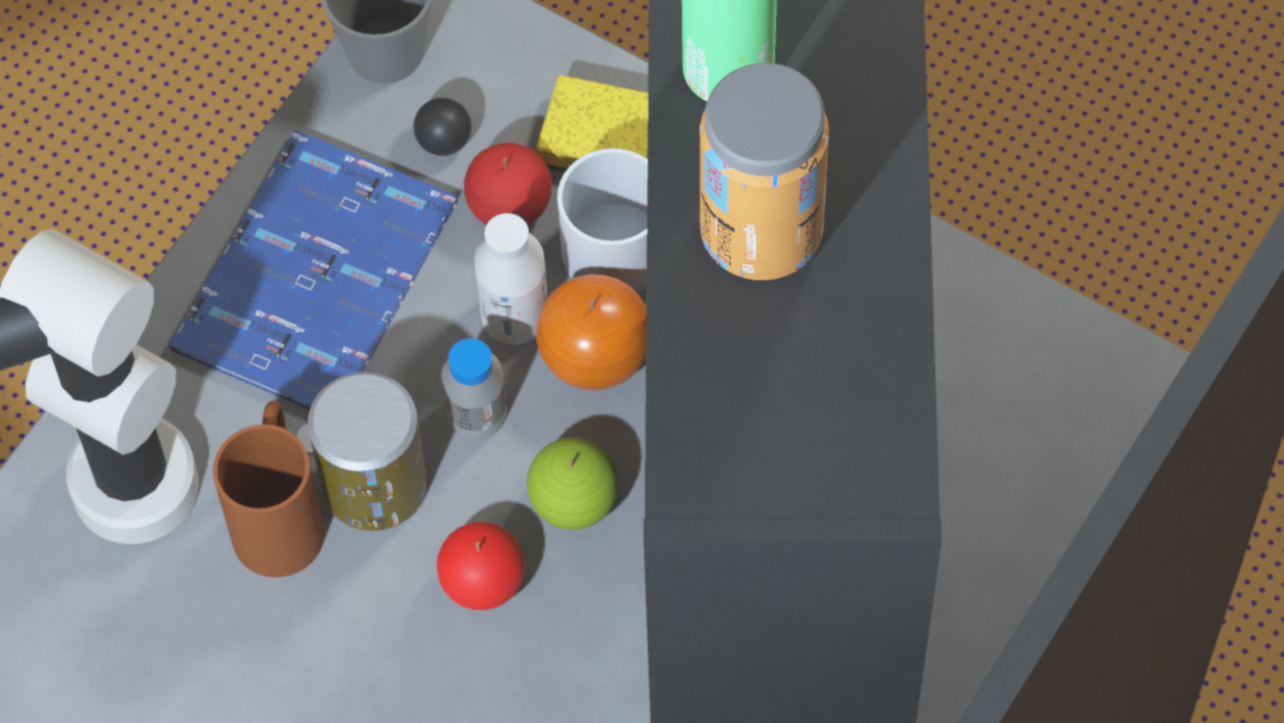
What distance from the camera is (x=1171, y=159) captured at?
12.040 ft

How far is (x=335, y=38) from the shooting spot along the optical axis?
109.70 inches

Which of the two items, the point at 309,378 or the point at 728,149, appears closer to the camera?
the point at 728,149

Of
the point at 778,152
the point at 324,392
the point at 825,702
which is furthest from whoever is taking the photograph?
the point at 324,392

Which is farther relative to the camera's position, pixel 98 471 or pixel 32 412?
pixel 32 412

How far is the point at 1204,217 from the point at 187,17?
40.75 inches

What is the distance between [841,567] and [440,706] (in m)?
0.555

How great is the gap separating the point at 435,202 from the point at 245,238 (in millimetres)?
140

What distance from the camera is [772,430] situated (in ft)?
6.777

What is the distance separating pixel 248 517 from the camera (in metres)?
2.503

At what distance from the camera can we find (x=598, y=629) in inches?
101.25

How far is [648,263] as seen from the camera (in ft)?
6.933

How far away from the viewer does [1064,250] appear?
3.627 metres

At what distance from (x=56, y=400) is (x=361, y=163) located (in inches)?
14.56

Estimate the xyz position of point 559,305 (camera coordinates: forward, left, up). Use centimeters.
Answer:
(260.5, 5.7, 3.9)

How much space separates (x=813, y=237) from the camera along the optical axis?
6.840 feet

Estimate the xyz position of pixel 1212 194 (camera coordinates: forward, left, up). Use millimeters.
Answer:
(3652, -559, 164)
